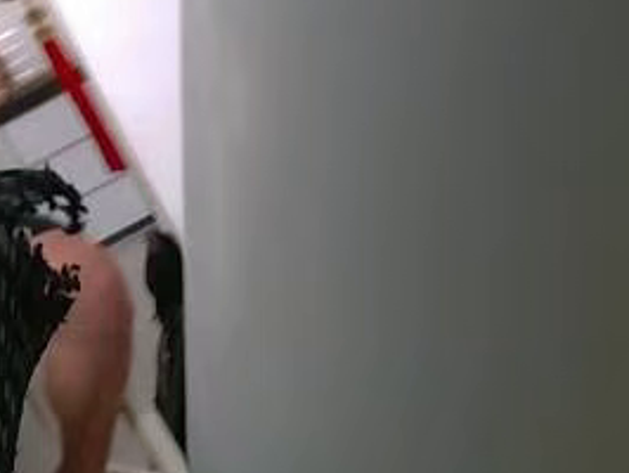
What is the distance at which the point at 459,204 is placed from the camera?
42mm

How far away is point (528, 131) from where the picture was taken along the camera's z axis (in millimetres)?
41

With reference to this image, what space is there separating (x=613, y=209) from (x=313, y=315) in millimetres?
14

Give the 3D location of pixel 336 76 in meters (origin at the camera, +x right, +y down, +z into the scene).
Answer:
(0.001, -0.007, 0.041)

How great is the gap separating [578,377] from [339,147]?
0.050 feet

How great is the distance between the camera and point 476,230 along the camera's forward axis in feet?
0.141

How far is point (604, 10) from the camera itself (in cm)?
3.8

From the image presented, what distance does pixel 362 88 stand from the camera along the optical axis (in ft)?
0.134

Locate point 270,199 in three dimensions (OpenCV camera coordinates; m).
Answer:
(-0.002, -0.002, 0.046)

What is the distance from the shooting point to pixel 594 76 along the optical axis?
1.55 inches

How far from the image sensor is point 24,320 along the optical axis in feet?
0.281

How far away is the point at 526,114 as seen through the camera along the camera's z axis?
0.040 m

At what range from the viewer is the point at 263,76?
43 mm

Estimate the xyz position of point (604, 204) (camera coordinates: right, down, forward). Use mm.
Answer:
(12, -1, 42)

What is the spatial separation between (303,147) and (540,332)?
1.3 cm
